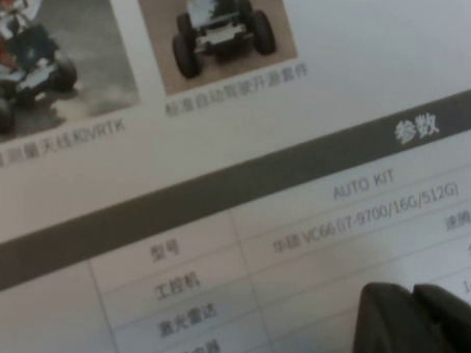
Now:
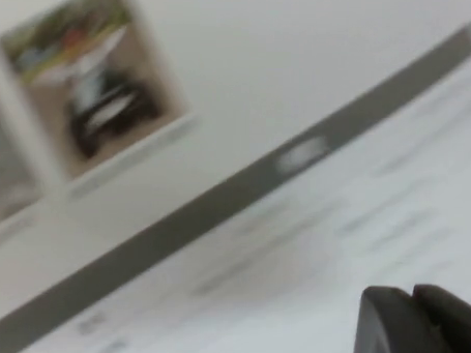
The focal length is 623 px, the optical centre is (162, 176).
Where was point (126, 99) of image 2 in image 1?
[237, 30]
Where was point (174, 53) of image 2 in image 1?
out of view
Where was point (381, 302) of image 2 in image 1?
on the gripper
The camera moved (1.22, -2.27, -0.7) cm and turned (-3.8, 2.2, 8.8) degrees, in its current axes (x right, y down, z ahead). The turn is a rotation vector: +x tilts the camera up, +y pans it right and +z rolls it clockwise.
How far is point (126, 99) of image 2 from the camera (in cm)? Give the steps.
Match in image 1: (237, 30)
Lens distortion: small
With the camera's turn undone = (237, 30) rotated by (3.8, -2.2, -8.8) degrees = (187, -22)
Parallax in y = -22 - 99 = -121 px
Pixels from centre = -22 - 176 = -198 px
Depth = (focal length * move down - pixels from centre * move ahead) / parallax = (623 * (-2.27) - (-198) * (-0.7)) / (-121) = (-1414.21 - 138.6) / (-121) = -1552.81 / (-121) = 12.8 cm
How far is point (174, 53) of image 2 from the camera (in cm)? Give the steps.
Match in image 1: out of view, so can't triangulate
Estimated depth ~ 13.0 cm
